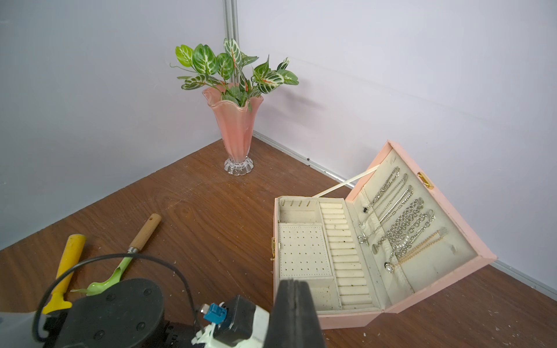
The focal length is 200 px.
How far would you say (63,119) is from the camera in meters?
0.425

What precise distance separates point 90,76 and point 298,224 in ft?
1.825

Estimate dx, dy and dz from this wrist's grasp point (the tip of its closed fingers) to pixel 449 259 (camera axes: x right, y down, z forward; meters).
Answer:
(0.216, 0.054, 0.162)

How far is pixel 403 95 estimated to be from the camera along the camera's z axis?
478 mm

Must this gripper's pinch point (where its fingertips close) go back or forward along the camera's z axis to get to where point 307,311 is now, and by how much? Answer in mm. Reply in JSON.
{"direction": "back", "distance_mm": 23}

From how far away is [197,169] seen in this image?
2.062ft

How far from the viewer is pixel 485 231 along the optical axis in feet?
1.596

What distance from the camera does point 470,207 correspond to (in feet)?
1.591

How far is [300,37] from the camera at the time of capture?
570mm

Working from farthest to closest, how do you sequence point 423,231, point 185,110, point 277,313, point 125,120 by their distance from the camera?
point 185,110, point 125,120, point 423,231, point 277,313

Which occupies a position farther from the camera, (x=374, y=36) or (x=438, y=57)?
(x=374, y=36)

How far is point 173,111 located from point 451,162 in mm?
782

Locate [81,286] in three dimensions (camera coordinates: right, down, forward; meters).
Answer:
(-0.377, 0.192, 0.358)

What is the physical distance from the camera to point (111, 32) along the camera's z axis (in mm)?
433

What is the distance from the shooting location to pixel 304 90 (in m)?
0.634

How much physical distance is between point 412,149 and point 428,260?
31.6 cm

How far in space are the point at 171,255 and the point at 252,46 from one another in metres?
0.657

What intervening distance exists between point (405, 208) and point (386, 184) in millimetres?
67

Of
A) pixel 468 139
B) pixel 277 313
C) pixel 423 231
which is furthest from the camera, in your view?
pixel 468 139

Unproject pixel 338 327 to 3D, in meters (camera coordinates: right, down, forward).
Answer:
(0.096, 0.260, 0.356)

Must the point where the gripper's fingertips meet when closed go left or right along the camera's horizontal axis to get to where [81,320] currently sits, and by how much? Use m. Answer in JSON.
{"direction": "left", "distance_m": 0.169}

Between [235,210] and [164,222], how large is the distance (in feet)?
0.569

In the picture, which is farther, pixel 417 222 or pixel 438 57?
pixel 438 57

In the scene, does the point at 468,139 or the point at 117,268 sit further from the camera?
the point at 468,139

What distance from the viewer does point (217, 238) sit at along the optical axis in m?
0.465

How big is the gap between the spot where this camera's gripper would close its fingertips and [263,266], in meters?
0.368

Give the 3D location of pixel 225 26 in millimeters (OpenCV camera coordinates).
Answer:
(-201, -456, 642)
